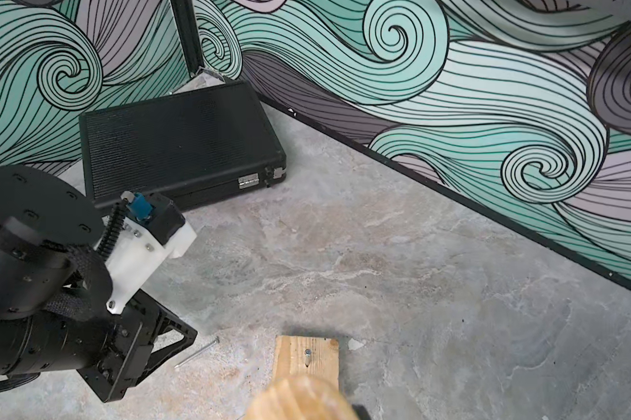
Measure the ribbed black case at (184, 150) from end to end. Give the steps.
Real size: about 29.6 cm
Endpoints: (84, 171), (273, 132)
Size in the image = sqrt((273 - 84)^2 + (171 - 132)^2) = 193 px
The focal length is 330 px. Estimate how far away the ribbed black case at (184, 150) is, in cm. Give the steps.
Depth = focal length * real size / size in the image = 330 * 29.6 / 193 = 50.6 cm
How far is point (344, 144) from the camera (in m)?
0.70
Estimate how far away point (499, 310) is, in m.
0.49
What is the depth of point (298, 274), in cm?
49.3
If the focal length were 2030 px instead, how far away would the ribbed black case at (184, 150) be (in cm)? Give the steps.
Depth = focal length * real size / size in the image = 2030 * 29.6 / 193 = 311.3 cm
